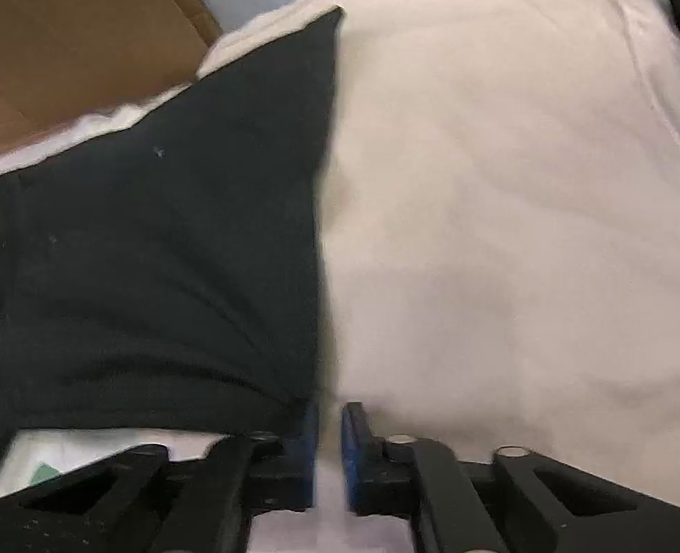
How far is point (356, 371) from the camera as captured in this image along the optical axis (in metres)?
0.17

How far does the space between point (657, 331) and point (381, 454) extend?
0.11 m

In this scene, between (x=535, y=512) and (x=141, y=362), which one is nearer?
(x=535, y=512)

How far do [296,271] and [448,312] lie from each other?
5.6 centimetres

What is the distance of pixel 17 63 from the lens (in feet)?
1.15

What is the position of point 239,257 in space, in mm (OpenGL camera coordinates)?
(-39, 7, -200)

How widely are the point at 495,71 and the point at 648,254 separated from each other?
10.6 centimetres

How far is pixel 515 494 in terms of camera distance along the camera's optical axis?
2.96 inches

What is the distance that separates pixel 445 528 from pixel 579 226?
0.14 m

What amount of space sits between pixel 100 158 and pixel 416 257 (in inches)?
9.07

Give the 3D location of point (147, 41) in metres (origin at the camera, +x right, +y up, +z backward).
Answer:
(-0.135, 0.166, -0.326)

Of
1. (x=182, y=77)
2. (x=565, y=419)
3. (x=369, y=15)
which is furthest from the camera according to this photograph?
(x=182, y=77)

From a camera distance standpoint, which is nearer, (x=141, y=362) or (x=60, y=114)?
(x=141, y=362)

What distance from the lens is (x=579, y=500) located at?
0.07 m

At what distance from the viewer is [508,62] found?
0.705ft

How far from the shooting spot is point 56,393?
0.24 meters

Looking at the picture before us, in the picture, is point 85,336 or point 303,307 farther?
point 85,336

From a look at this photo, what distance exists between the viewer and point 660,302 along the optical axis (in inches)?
6.07

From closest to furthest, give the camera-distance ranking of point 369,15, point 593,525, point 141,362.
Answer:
point 593,525
point 141,362
point 369,15

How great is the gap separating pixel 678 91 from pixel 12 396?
373mm

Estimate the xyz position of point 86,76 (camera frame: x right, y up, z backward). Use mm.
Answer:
(-202, 161, -362)

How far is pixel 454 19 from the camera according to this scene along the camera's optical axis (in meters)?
0.23

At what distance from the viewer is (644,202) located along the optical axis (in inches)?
6.70
